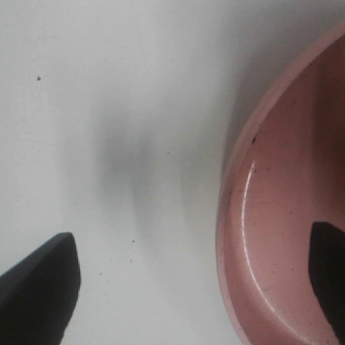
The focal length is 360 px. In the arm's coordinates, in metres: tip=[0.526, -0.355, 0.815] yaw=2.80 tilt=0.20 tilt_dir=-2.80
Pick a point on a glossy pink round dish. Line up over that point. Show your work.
Glossy pink round dish: at (295, 159)
Spot straight below the gripper: (167, 196)
Gap right in the picture ≈ 0.058 m
Gap up in the picture ≈ 0.021 m
Picture right, in the arm's axes = (cos(yaw), sin(yaw)) = (cos(2.80), sin(2.80)) = (-0.942, 0.335)
Picture up, in the arm's axes = (-sin(yaw), cos(yaw)) = (-0.335, -0.942)
Move = gap right × picture right + gap up × picture up = 0.058 × (-0.942, 0.335) + 0.021 × (-0.335, -0.942) = (-0.062, 0.000) m
New position = tip + move = (0.526, -0.355) + (-0.062, 0.000) = (0.464, -0.355) m
Distance to move = √((-0.062)² + 0.000²) = 0.062 m
Lined up before moving (within 0.02 m)? 0.062 ≥ 0.02, so no
